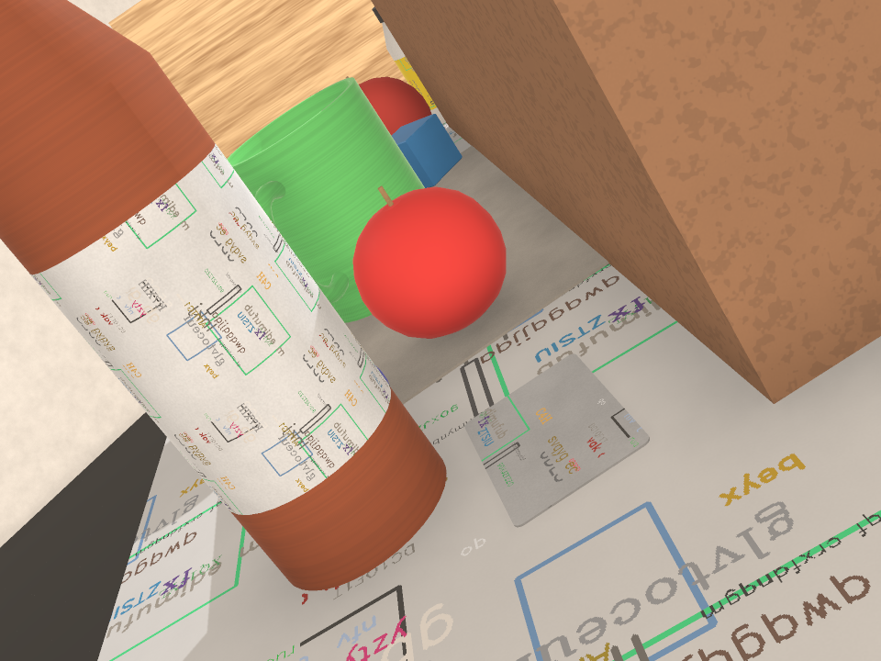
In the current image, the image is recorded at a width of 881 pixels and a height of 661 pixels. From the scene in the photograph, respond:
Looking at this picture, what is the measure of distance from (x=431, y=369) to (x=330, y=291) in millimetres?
106

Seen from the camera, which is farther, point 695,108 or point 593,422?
point 593,422

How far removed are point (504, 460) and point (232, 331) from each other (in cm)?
11.3

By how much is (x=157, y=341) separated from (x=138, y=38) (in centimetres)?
88.1

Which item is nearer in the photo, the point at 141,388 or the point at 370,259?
the point at 141,388

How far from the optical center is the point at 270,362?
1.131 ft

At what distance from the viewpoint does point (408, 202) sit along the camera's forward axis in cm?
48.0

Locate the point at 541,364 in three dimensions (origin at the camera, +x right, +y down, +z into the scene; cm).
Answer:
(4.2, 1.4, 43.1)

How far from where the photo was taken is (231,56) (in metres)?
1.137

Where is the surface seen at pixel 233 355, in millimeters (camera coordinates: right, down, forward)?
(-68, 8, 339)

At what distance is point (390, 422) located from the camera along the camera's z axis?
0.377 m

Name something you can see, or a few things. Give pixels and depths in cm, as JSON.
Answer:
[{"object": "mug", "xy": [326, 183], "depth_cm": 56.1}, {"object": "card", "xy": [552, 438], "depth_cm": 37.7}]

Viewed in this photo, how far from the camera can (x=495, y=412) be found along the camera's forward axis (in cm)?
41.7

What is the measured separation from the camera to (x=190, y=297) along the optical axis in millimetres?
331

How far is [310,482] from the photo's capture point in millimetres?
358

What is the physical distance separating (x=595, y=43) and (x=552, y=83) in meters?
0.063

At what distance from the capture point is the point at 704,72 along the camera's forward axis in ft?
0.933

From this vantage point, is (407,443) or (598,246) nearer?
(407,443)
